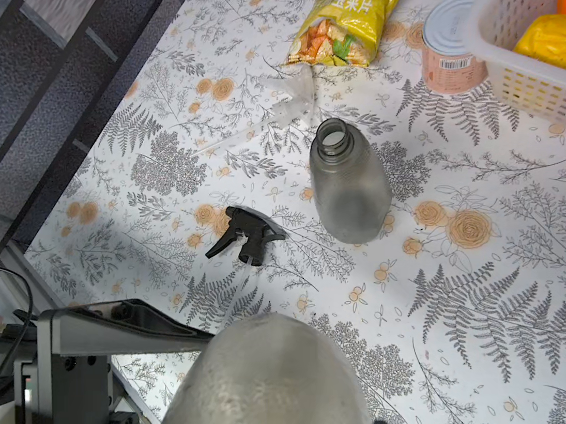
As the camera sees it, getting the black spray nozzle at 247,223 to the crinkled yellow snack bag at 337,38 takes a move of 116 millimeters to the right, 222 millimeters up and 8 millimeters back.
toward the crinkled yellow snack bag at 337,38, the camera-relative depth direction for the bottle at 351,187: farther
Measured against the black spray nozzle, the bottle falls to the right in the image.
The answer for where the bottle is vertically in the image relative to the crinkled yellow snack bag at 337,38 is down.
